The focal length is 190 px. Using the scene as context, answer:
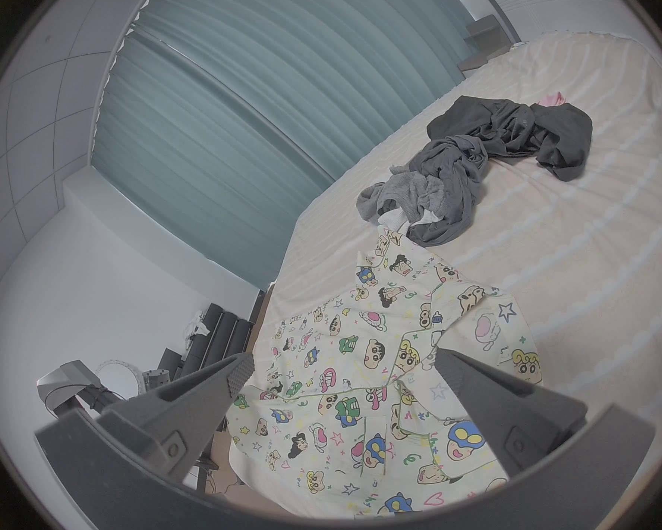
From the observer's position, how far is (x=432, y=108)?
2.407ft

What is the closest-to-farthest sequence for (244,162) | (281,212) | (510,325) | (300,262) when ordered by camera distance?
(510,325) < (300,262) < (244,162) < (281,212)

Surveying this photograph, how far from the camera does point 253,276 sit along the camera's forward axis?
7.623 ft

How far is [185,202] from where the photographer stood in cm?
159.4

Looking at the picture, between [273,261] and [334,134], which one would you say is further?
[273,261]

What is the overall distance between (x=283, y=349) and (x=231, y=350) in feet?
5.508

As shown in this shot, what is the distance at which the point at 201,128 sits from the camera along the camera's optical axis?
3.751 ft

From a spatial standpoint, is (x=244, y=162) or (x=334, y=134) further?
(x=244, y=162)

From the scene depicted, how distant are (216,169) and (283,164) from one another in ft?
1.979

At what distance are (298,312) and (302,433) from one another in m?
0.359

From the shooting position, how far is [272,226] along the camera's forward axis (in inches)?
71.40

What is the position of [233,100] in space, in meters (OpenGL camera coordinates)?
(-0.712, 1.162, -1.021)

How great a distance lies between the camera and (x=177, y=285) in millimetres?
1741

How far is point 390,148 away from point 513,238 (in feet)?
2.623

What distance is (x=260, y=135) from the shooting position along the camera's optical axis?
1217 mm

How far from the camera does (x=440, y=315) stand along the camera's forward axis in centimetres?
25.2

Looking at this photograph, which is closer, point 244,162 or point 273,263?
point 244,162

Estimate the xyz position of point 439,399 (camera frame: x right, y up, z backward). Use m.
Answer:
(0.135, -0.172, -0.195)

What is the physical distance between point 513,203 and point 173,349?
2.439 m

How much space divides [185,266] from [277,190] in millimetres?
1376

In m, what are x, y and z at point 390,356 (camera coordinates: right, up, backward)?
(0.095, -0.150, -0.291)

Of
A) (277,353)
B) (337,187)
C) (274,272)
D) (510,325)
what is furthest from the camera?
(274,272)

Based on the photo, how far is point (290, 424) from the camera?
0.333m
